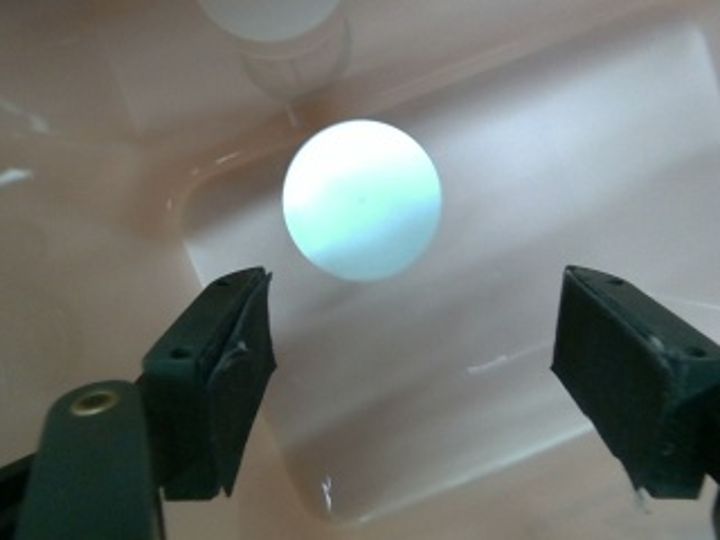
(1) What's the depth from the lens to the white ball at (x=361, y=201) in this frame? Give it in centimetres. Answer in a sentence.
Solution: That's 12.2 cm.
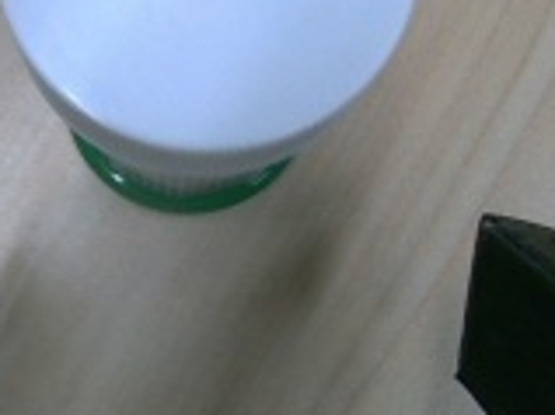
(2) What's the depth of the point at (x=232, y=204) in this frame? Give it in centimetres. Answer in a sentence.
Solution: That's 12.3 cm.
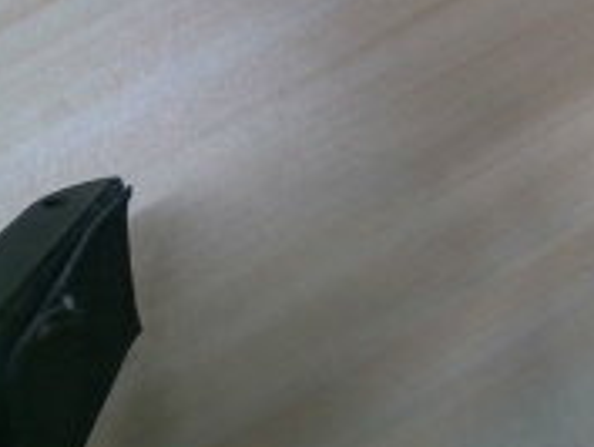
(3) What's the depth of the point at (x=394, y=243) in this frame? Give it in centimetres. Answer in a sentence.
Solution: That's 12.1 cm.
